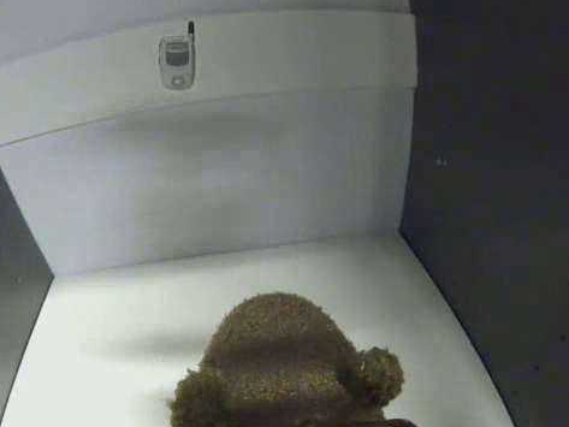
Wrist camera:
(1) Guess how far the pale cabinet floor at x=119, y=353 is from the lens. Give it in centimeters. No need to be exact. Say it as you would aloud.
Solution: twenty-four centimetres
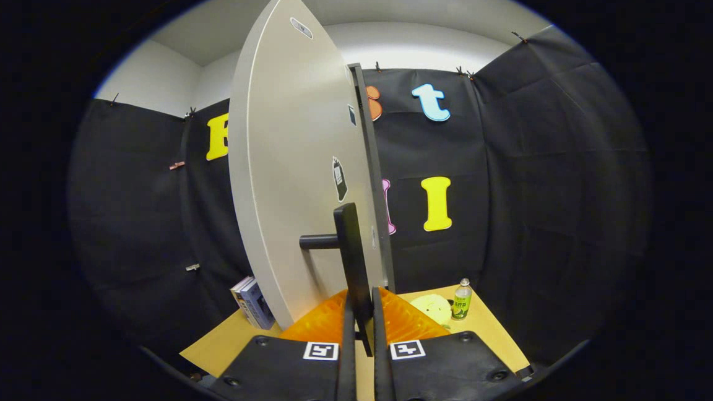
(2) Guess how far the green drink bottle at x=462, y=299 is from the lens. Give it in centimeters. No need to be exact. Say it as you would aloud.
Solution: twenty-eight centimetres
